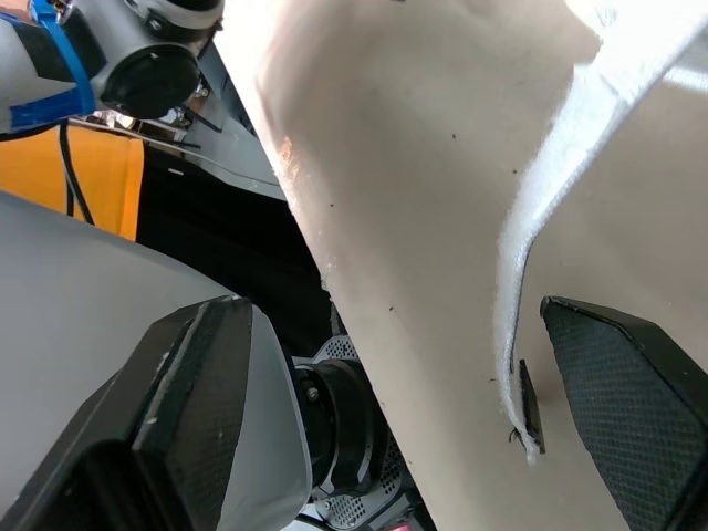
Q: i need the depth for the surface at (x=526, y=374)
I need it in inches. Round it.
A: 4 in
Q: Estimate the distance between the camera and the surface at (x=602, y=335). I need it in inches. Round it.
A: 3 in
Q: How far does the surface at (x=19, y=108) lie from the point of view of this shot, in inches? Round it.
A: 9 in
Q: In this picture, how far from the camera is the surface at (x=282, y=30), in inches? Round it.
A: 12 in
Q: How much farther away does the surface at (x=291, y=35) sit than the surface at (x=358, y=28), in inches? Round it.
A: 2 in
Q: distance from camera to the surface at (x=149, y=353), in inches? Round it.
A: 3 in
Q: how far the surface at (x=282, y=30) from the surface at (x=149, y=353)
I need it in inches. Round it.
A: 12 in
